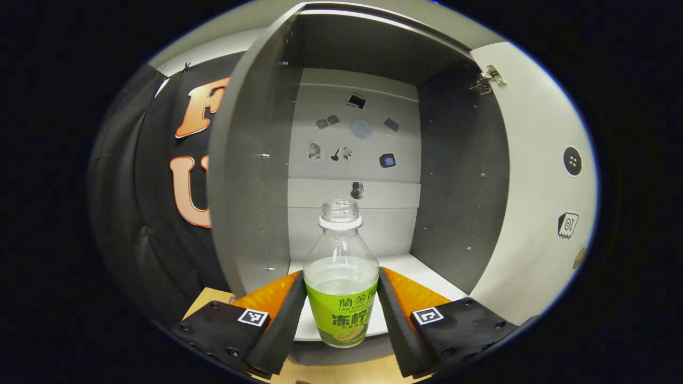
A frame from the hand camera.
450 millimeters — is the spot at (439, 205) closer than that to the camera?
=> Yep.
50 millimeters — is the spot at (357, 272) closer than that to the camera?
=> Nope.
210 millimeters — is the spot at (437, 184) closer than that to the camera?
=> Nope.
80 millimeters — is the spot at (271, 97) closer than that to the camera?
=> Nope.
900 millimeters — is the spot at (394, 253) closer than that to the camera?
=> Yep.
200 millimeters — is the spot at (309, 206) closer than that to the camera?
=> Nope.
